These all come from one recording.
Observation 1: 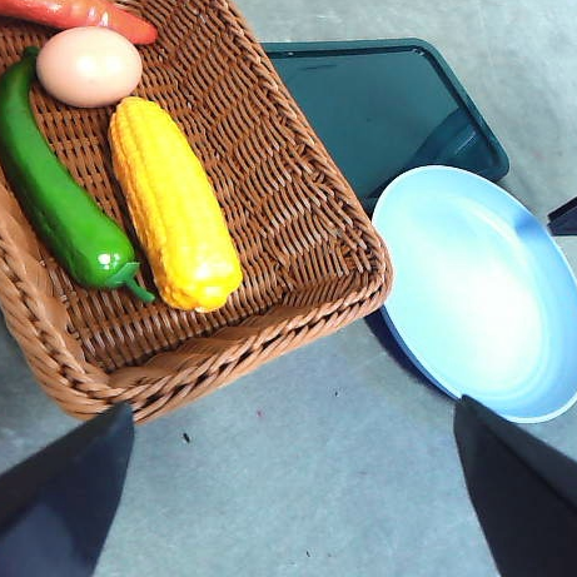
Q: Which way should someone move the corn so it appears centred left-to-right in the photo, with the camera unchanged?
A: right
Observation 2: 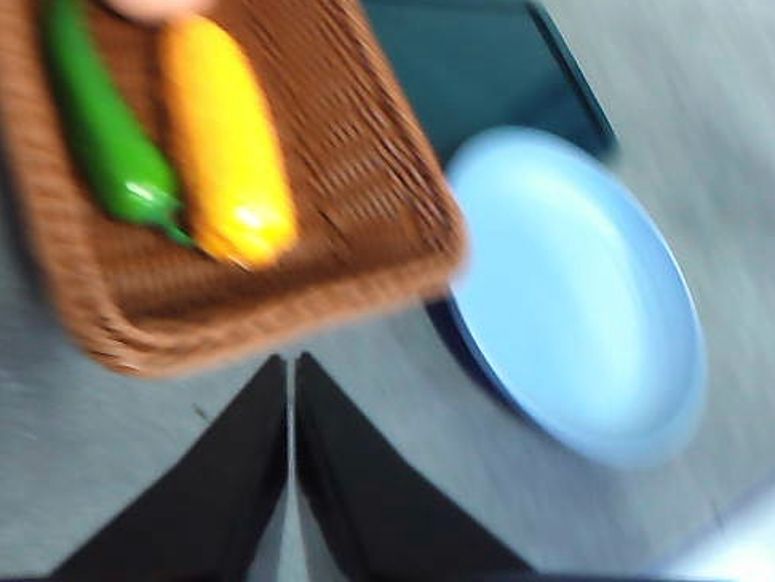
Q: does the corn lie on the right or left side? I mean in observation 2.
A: left
